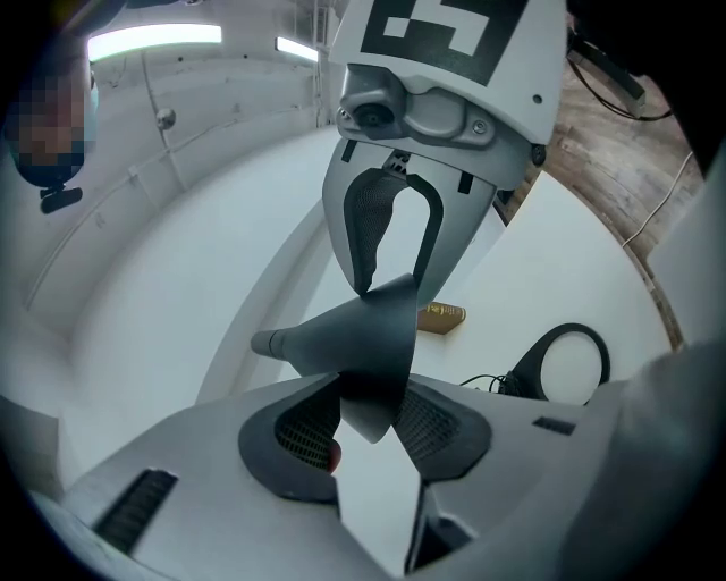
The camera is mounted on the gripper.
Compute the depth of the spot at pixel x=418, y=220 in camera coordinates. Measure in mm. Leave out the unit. 1031
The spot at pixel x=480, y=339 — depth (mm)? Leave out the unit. 419
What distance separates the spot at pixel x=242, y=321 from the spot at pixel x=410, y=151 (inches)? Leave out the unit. 24.9
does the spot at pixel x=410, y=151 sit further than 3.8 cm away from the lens Yep
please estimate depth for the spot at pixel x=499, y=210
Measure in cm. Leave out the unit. 142.2
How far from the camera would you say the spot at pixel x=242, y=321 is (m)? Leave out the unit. 0.501
